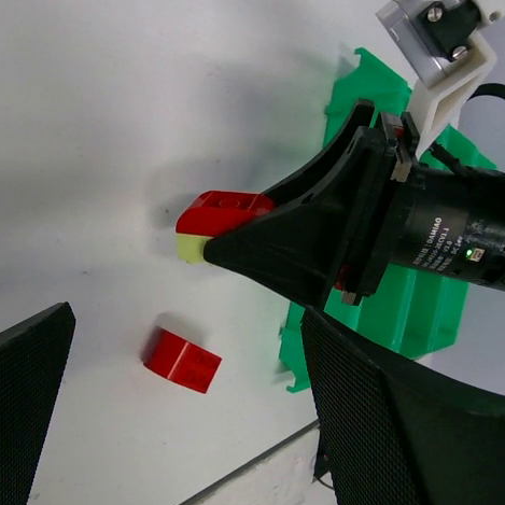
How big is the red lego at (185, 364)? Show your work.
Actual size: about 5.2 cm
Edge pixels: (155, 349), (212, 377)
Size in pixels = sqrt((212 - 155)^2 + (377 - 349)^2) = 64 px
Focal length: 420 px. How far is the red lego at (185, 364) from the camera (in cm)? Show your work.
Distance from the camera = focal length * actual size / size in pixels = 420 * 5.2 / 64 = 34.1 cm
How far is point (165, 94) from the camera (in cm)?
29.6
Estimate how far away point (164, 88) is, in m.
0.29
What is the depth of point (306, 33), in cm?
38.7
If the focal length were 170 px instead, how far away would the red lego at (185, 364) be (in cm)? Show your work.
Distance from the camera = focal length * actual size / size in pixels = 170 * 5.2 / 64 = 13.8 cm
